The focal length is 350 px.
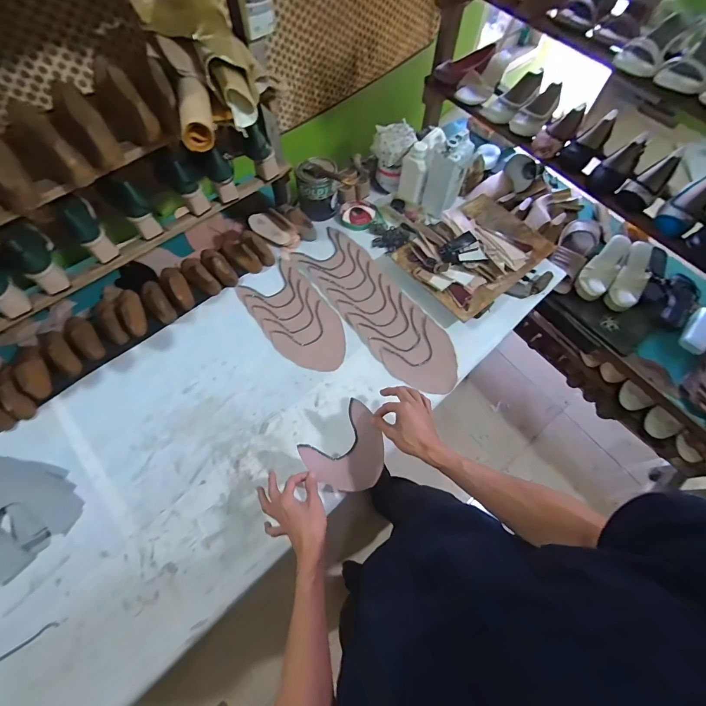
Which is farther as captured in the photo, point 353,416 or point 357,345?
point 357,345

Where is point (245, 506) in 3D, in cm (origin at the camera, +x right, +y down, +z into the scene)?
(-21.0, 29.9, 67.5)

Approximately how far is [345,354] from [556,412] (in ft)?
4.074

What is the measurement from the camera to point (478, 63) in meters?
1.098

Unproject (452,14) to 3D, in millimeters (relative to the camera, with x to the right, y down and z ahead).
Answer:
(290, -986, 1009)

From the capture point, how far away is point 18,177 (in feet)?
1.885

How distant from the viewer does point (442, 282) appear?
32.55 inches

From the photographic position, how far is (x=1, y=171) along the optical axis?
0.555 metres

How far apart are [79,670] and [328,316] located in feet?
2.568

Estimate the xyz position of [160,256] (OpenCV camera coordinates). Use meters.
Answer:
(-0.610, -0.306, 1.099)

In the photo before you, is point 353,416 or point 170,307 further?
point 170,307

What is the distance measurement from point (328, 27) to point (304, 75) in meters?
0.148

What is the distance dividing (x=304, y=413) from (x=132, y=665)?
1.653 ft

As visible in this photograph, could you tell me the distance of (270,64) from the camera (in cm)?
107.6

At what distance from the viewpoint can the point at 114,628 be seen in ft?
1.958

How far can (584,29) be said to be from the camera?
2.544 ft

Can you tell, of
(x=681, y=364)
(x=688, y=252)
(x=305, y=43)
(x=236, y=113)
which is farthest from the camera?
(x=305, y=43)

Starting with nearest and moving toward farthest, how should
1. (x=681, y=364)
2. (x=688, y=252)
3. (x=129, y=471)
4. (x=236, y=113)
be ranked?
(x=236, y=113)
(x=129, y=471)
(x=688, y=252)
(x=681, y=364)

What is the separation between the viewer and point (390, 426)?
0.612 m

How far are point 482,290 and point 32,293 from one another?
1027 mm

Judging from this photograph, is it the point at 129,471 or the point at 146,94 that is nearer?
the point at 129,471

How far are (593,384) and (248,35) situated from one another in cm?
143.0

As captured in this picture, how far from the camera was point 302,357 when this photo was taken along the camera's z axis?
0.817m
